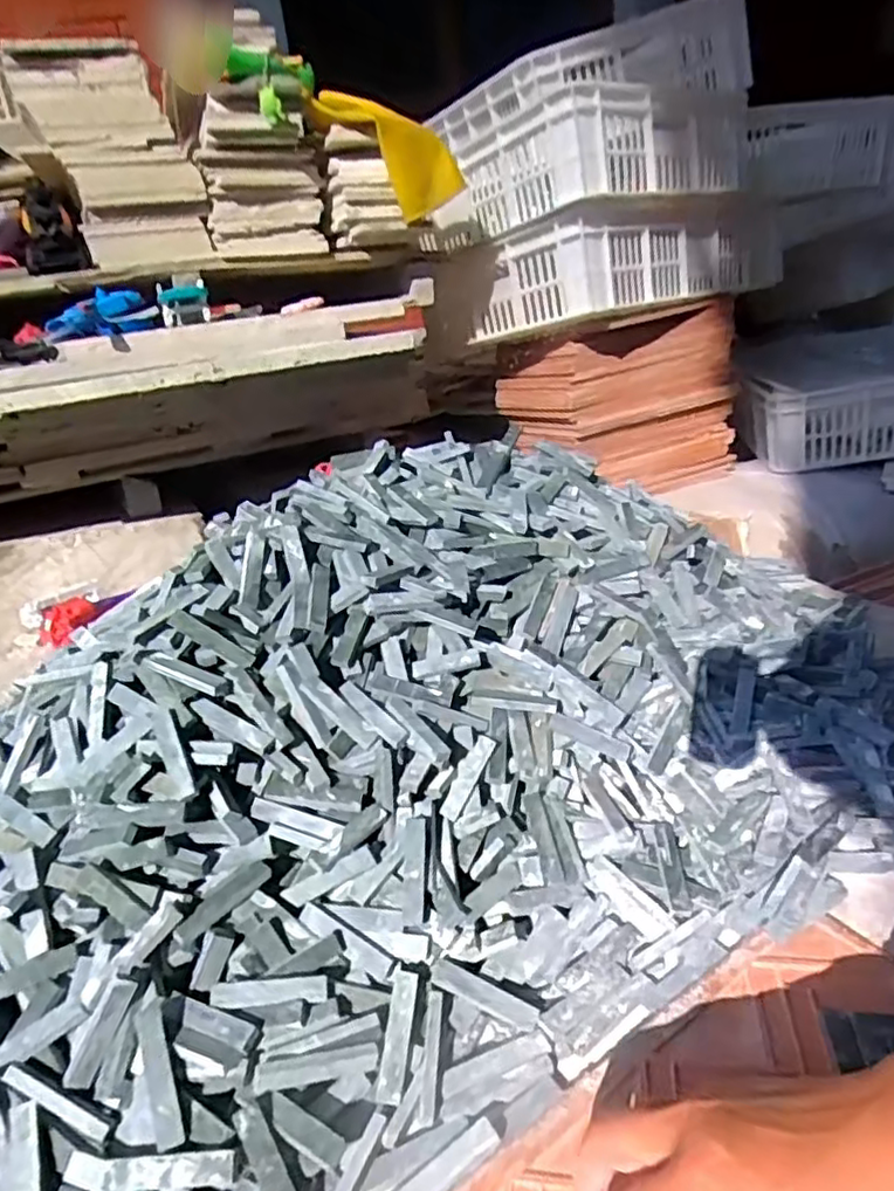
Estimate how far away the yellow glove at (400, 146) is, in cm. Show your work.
Endpoints: (322, 90), (434, 212)
Real size ≈ 20.5 cm
Size in pixels = √((434 - 322)² + (212 - 90)²) = 166 px
Focal length ≈ 740 px
Distance = focal length · real size / size in pixels = 740 · 20.5 / 166 = 91.4 cm
